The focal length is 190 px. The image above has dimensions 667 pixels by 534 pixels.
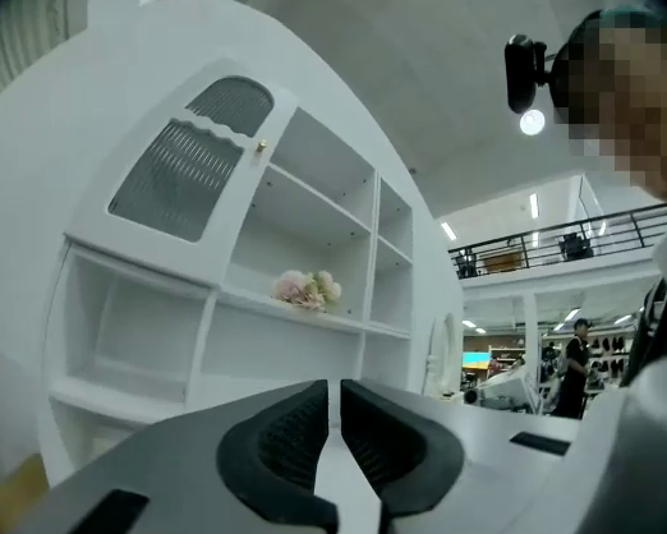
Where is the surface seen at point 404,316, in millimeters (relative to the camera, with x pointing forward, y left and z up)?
(753, -295, -200)

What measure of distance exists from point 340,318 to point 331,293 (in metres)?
0.08

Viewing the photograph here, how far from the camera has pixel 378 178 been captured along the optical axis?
781mm

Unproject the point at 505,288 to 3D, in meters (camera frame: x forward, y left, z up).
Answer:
(3.373, -3.734, -0.367)

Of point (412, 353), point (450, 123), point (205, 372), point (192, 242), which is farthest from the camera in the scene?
point (450, 123)

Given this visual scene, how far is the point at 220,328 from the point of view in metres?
0.51

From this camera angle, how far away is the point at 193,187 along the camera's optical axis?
1.039 feet

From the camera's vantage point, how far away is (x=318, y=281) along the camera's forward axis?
45.7 centimetres

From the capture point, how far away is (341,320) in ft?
1.63

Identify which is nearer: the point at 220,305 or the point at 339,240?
the point at 220,305

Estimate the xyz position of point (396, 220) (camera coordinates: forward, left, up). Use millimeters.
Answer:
(969, -325, 245)

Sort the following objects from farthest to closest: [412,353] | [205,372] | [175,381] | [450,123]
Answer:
[450,123], [412,353], [205,372], [175,381]

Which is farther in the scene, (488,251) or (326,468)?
(488,251)

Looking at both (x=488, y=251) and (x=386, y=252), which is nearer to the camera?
(x=386, y=252)

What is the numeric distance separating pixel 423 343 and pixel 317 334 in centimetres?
95.1

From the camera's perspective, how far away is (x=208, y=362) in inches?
18.24

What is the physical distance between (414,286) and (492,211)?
5.84 meters

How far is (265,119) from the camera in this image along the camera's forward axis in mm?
448

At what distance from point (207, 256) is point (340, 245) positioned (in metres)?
0.52

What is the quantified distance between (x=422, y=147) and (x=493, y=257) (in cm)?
314.7

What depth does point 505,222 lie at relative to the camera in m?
4.52

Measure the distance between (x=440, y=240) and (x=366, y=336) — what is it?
5.137 ft

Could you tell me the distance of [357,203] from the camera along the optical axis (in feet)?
2.61
